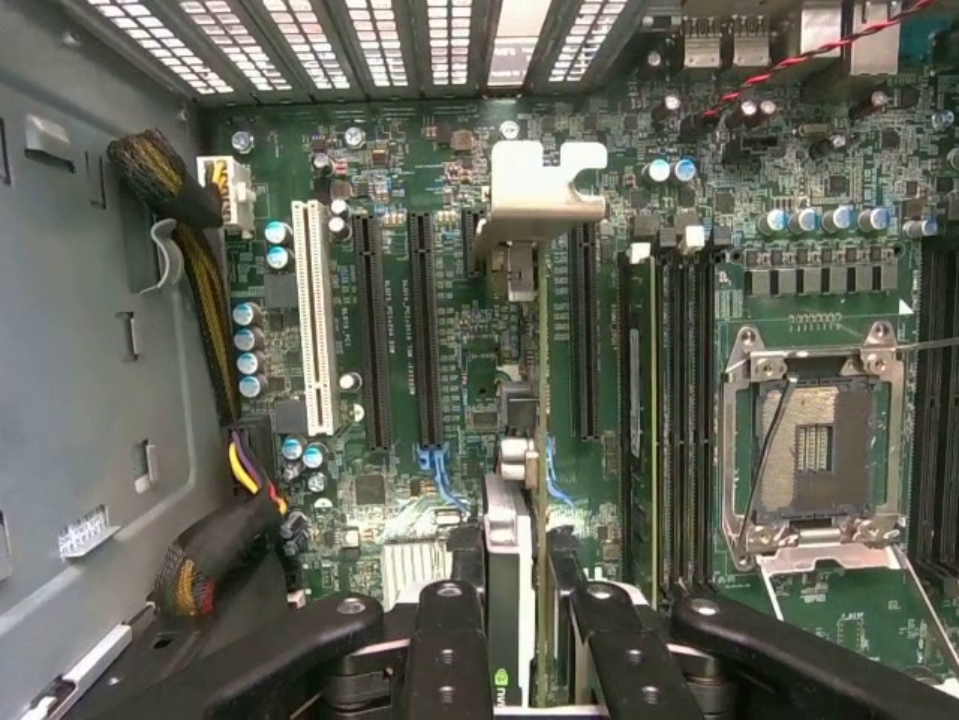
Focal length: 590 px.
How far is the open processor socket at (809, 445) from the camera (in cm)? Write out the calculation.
Actual size ~ 7.7 cm
Edges: (723, 446), (901, 444)
Size in the image = sqrt((901 - 723)**2 + (446 - 444)**2) = 178 px
Depth = focal length * actual size / size in the image = 590 * 7.7 / 178 = 25.5 cm
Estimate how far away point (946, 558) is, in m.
0.248
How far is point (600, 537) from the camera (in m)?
0.243
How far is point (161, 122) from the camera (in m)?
0.192
